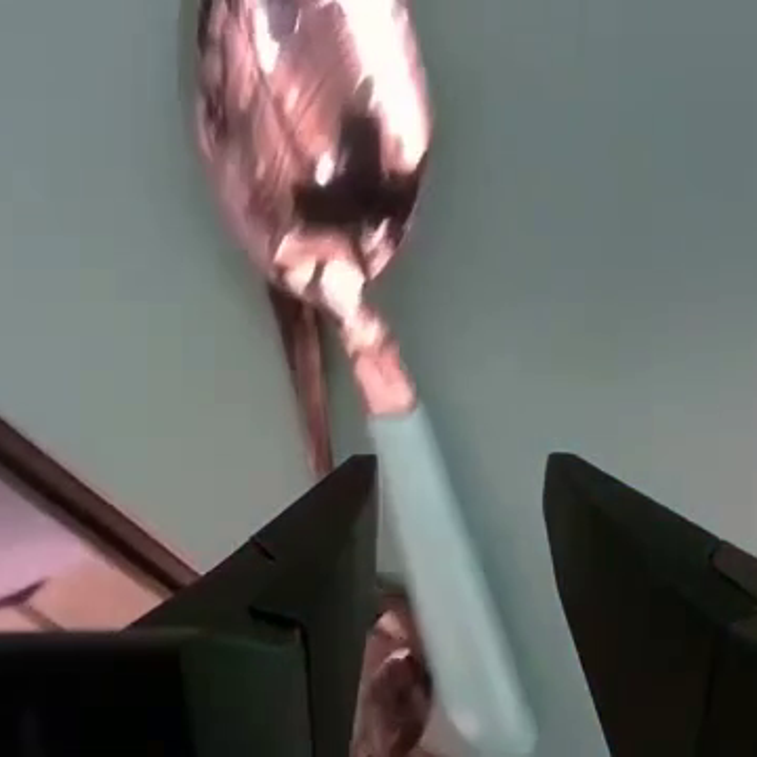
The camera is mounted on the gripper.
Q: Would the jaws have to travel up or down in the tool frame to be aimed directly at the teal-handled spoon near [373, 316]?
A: Up.
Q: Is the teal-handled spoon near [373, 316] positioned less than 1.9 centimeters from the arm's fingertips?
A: No.
